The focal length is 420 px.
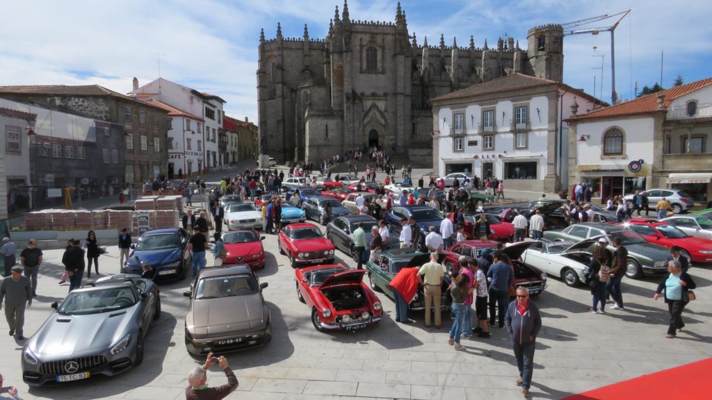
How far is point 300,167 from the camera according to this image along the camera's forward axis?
154 ft

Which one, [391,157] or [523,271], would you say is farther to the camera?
[391,157]

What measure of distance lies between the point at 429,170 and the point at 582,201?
2263cm

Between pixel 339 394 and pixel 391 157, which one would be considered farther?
pixel 391 157

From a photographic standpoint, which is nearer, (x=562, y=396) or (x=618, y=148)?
(x=562, y=396)

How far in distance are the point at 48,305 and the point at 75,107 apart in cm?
2963

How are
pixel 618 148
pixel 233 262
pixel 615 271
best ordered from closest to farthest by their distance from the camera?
pixel 615 271 → pixel 233 262 → pixel 618 148

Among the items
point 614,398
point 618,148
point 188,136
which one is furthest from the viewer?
point 188,136

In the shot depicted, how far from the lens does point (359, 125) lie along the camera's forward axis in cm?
5391

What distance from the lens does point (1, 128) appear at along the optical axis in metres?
23.4

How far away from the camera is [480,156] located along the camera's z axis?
3647 centimetres

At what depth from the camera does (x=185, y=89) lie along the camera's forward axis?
50781mm

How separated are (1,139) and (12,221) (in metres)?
4.79

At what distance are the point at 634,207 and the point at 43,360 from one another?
23.7 m

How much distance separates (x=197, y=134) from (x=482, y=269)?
158 feet

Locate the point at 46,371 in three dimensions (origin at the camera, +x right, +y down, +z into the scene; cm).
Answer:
(-488, 270, 668)

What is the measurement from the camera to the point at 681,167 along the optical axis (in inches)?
997

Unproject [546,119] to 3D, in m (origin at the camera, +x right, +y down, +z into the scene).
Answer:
(14.59, -6.21, 32.50)

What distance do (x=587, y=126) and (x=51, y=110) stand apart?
3554 cm

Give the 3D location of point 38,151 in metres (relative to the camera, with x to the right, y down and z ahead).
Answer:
(-19.52, -3.01, 26.06)

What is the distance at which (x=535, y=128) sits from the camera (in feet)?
109

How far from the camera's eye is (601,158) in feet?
94.3

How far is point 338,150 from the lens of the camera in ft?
178
